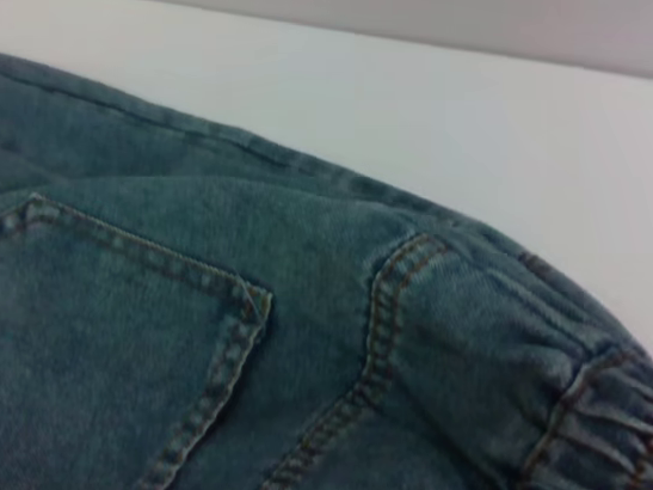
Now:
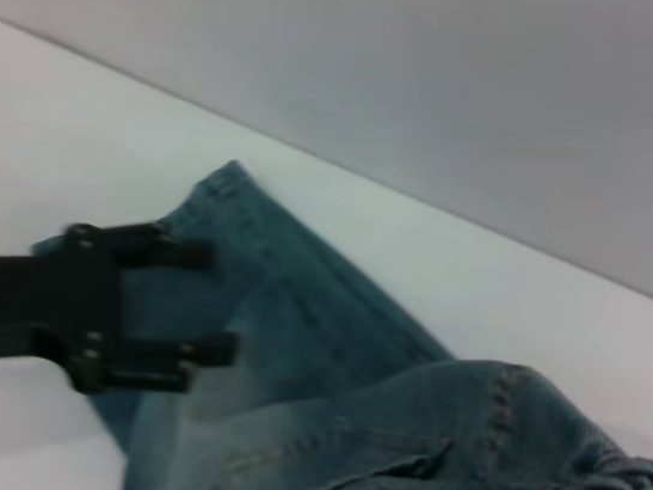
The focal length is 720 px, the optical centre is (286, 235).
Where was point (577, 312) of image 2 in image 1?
[318, 68]
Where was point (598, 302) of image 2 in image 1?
[341, 53]
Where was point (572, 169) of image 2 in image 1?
out of view
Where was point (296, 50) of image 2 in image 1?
out of view
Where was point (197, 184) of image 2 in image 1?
out of view
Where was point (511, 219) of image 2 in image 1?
out of view
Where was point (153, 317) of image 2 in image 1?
out of view
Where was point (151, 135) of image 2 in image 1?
out of view
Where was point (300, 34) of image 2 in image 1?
out of view
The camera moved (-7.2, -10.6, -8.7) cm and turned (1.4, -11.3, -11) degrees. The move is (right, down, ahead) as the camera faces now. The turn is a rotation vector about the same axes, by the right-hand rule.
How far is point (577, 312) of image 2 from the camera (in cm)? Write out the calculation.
Match in image 1: (318, 68)
Lens distortion: small
With the camera's turn undone = (318, 68) rotated by (-1.4, 11.3, 11) degrees = (493, 104)
Parallax in y = 104 - 312 = -208 px
Pixels from centre = 104 - 235 = -131 px
Depth = (focal length · move down - pixels from centre · move ahead) / parallax = (720 · (-10.6) - (-131) · (-8.7)) / (-208) = (-7632 - 1139.7) / (-208) = -8771.7 / (-208) = 42.2 cm
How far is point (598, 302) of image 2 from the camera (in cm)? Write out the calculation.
Match in image 1: (341, 53)
Lens distortion: small
With the camera's turn undone = (341, 53) rotated by (-1.4, 11.3, 11) degrees = (520, 93)
Parallax in y = 93 - 302 = -209 px
Pixels from centre = 93 - 235 = -142 px
Depth = (focal length · move down - pixels from centre · move ahead) / parallax = (720 · (-10.6) - (-142) · (-8.7)) / (-209) = (-7632 - 1235.4) / (-209) = -8867.4 / (-209) = 42.4 cm
